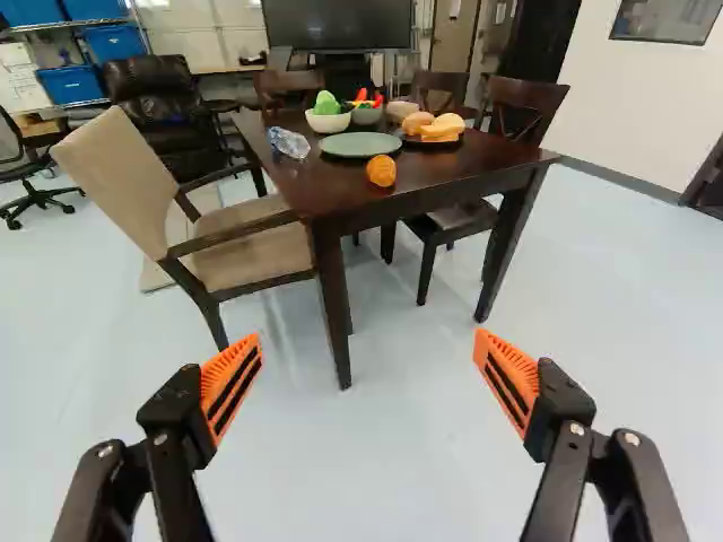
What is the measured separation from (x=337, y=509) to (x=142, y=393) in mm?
785

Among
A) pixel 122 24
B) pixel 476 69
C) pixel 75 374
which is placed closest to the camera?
pixel 75 374

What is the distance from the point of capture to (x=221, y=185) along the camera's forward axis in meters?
2.493

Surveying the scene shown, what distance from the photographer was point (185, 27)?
2.916 m

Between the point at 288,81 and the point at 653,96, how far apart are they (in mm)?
2842

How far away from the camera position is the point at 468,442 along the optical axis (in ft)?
2.767

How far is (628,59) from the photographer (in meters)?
2.149

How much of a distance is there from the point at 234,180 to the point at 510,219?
8.427 ft

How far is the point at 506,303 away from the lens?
1.281 metres

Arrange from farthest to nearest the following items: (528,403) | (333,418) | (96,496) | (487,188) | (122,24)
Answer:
(122,24) → (333,418) → (487,188) → (528,403) → (96,496)

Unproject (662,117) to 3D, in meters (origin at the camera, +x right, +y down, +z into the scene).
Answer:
(2.336, -1.335, 2.072)

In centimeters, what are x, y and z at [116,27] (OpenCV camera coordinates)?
(-225.7, -228.0, 226.8)

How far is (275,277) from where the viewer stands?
866mm

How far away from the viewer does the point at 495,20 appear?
4369mm

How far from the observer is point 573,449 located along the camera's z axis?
10.0 cm

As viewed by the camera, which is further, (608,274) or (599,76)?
(599,76)

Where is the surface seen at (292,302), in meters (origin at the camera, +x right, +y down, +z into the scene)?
(-0.374, 0.087, 1.278)

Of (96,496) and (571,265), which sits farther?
(571,265)

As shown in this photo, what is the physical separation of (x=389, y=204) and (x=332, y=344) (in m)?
0.450

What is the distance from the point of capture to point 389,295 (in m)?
1.326

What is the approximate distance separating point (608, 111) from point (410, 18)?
233.8 cm

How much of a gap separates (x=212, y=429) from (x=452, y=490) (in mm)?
864
